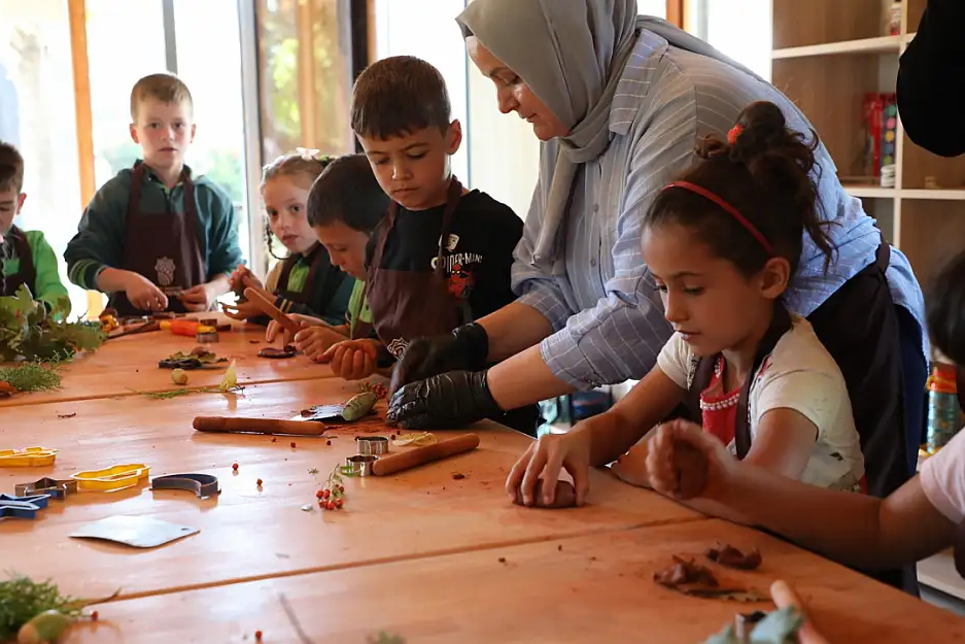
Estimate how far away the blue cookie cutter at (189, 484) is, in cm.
147.8
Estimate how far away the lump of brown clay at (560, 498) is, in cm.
135.4
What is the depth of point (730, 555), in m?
1.110
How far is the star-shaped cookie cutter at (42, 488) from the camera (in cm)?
147.8
